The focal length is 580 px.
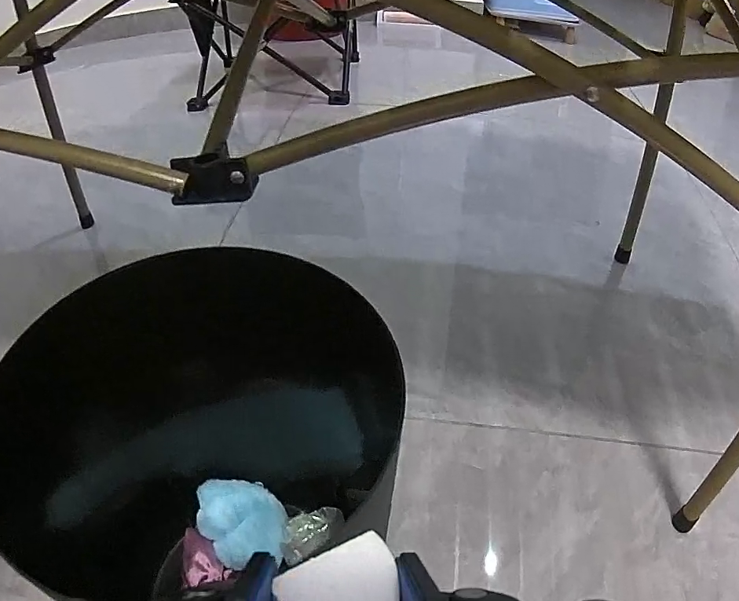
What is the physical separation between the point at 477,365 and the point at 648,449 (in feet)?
0.680

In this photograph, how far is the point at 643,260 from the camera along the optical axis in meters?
0.795

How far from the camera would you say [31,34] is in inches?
10.57

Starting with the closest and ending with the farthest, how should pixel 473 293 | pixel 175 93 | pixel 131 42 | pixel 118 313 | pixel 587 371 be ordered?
pixel 118 313 < pixel 587 371 < pixel 473 293 < pixel 175 93 < pixel 131 42

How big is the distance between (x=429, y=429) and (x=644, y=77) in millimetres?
401

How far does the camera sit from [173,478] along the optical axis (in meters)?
0.417

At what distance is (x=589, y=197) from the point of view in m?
0.917

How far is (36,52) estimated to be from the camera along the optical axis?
0.643m

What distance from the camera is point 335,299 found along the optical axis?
1.013 feet

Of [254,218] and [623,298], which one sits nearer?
[623,298]

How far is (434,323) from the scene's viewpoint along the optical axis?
67.9 cm

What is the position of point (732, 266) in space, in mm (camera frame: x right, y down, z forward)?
(577, -85, 809)

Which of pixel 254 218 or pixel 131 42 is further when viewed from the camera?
pixel 131 42

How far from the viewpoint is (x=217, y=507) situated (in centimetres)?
42.5

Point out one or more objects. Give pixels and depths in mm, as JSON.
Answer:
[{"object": "bin", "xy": [115, 365], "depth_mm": 340}, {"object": "pink scrap", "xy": [203, 561], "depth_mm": 401}]

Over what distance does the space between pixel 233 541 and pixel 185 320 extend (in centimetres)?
18.5

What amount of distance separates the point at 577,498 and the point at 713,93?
1602 millimetres

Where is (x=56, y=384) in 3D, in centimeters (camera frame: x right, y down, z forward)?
(-18.2, 4.2, 30.4)
